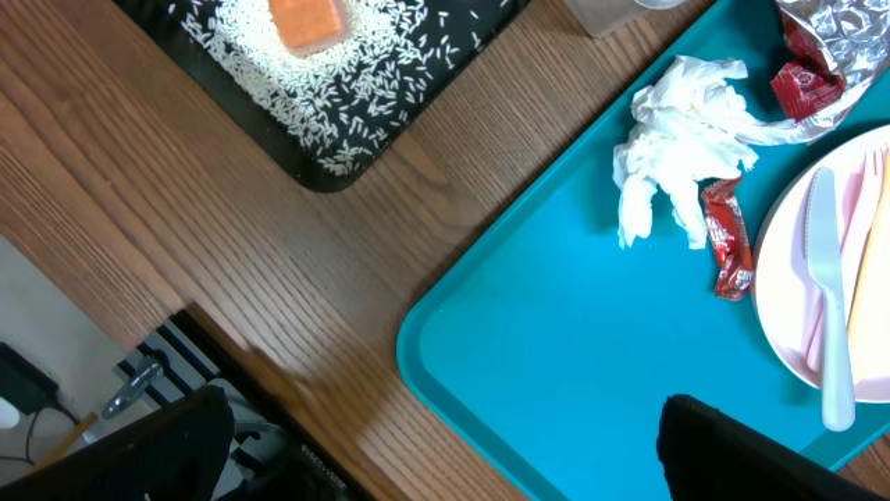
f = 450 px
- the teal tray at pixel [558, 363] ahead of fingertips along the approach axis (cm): 18.5
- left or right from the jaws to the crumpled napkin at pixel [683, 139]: right
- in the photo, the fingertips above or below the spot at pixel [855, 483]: above
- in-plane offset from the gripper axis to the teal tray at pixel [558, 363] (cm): 8.1 right, 14.3 down
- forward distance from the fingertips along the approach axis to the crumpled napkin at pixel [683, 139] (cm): 18.5
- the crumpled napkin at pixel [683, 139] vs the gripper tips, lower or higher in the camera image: higher
